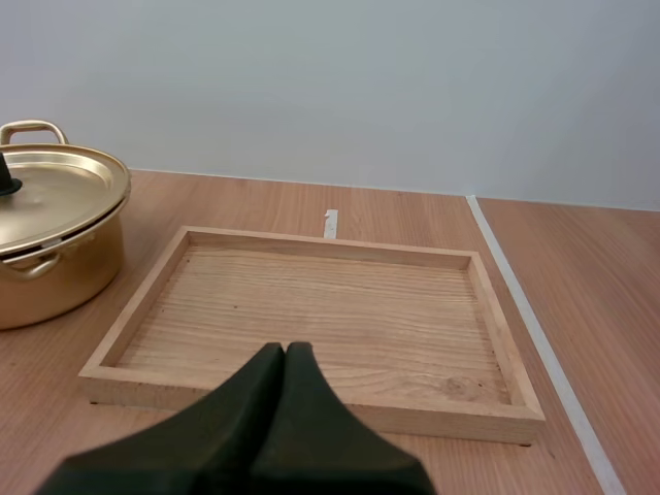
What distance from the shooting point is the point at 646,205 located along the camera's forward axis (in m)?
0.476

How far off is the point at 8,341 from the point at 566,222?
0.520m

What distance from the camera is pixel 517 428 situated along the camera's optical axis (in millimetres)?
222

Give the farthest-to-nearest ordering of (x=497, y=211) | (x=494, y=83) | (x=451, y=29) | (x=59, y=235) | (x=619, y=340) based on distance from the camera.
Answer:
(x=497, y=211), (x=494, y=83), (x=451, y=29), (x=619, y=340), (x=59, y=235)

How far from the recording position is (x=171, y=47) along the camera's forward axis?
40.0cm

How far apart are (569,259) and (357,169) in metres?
0.241

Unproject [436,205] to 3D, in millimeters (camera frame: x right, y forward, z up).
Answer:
(119, 457, 52)

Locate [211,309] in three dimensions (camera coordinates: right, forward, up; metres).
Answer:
(-0.088, 0.290, -0.043)

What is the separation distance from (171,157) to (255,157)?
10.0 cm

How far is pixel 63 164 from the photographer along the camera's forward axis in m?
0.332

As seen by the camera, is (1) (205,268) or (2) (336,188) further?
(2) (336,188)

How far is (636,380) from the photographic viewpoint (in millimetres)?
272

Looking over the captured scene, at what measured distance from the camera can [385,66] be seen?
400 mm

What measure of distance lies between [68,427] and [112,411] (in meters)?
0.022

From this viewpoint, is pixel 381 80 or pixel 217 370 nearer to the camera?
pixel 217 370

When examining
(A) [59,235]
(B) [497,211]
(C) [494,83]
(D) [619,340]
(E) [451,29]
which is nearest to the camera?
(A) [59,235]

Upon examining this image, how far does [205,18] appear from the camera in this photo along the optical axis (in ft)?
1.256

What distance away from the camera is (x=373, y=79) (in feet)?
1.342

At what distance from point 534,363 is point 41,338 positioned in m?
0.341

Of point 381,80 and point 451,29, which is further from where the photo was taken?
point 381,80

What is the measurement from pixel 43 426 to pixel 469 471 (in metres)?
0.237

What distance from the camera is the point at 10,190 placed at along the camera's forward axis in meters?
0.273

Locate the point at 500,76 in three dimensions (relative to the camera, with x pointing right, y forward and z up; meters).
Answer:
(0.170, 0.400, 0.176)
